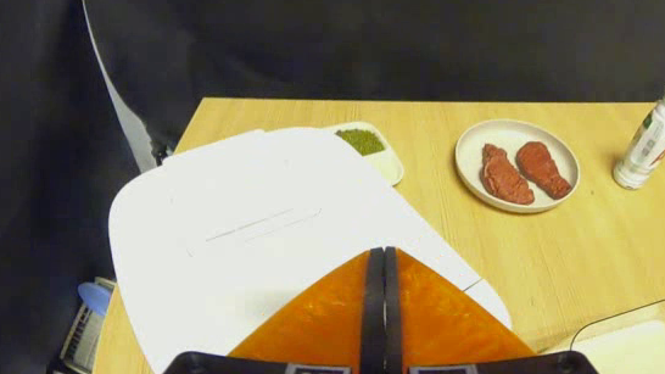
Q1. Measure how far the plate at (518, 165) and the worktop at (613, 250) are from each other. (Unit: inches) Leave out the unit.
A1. 8.6

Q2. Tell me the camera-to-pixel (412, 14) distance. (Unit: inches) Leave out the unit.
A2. 24.8

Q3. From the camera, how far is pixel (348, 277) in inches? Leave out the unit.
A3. 5.6

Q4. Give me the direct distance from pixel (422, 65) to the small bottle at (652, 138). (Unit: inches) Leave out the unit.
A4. 18.5

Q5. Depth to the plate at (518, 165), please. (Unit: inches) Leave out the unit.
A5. 22.3

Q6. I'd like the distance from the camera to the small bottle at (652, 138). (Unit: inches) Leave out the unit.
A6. 16.7

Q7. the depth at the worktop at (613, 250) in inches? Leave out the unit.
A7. 17.2

